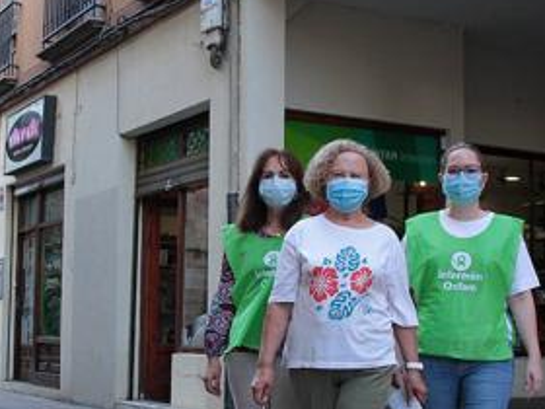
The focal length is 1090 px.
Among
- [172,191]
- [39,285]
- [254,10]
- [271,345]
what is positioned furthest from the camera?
[39,285]

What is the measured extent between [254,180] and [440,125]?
6.43 metres

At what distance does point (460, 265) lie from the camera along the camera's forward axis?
14.9 ft

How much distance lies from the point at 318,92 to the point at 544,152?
11.1 feet

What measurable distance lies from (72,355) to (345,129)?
4.70 m

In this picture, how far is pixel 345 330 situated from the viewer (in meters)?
4.09

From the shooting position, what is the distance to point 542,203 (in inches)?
486

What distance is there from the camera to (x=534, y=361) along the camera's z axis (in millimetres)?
4558

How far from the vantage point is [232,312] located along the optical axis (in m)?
5.04

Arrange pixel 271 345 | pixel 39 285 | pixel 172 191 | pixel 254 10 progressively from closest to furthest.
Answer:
pixel 271 345, pixel 254 10, pixel 172 191, pixel 39 285

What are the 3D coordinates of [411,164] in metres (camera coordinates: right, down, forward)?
(1.40, -0.40, 10.90)

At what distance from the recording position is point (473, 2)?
10.5 metres

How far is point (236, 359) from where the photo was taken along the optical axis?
4.91m

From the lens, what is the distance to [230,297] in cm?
503

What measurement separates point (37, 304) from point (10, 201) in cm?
179

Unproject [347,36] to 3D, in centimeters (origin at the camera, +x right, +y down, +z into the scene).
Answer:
(73, -164, 1058)

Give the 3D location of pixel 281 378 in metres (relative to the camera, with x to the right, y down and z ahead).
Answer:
(0.04, 0.74, 4.62)

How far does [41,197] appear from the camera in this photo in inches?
594

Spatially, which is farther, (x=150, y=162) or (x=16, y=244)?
(x=16, y=244)

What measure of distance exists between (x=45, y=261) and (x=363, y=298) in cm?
1120

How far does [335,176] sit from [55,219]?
10598mm

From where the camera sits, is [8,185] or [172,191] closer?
[172,191]

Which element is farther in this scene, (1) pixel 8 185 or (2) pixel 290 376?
(1) pixel 8 185
